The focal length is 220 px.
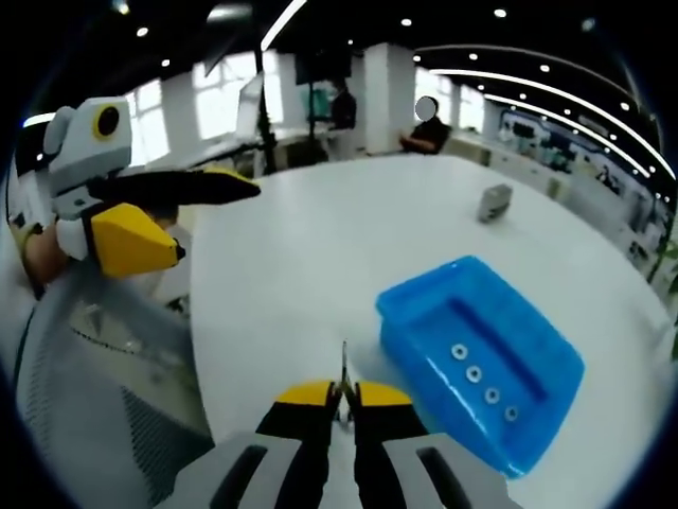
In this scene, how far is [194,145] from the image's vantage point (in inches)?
109.44

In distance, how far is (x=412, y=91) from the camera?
2958 mm

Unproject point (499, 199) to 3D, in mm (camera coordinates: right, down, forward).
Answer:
(307, -140, 342)

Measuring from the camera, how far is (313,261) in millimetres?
289

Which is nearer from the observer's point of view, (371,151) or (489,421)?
(489,421)

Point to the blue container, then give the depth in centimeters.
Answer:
(477, 351), 17.4 centimeters

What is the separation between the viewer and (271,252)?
306mm

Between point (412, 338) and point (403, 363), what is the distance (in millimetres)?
37

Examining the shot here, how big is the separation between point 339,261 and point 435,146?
195.5 centimetres

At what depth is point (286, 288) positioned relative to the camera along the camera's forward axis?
25.1 centimetres

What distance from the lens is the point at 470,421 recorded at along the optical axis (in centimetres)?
9.6

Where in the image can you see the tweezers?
(344, 370)

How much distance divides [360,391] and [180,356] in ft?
0.671

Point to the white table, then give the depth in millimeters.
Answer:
[319, 244], 319 millimeters

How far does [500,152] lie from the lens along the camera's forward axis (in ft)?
5.809

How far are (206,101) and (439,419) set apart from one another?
4382 mm

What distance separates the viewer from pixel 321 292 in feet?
0.804

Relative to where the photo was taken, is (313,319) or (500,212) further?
(500,212)

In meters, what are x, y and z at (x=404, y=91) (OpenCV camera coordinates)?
(1.100, -3.175, 2.898)

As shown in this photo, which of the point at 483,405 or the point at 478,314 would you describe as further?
the point at 478,314
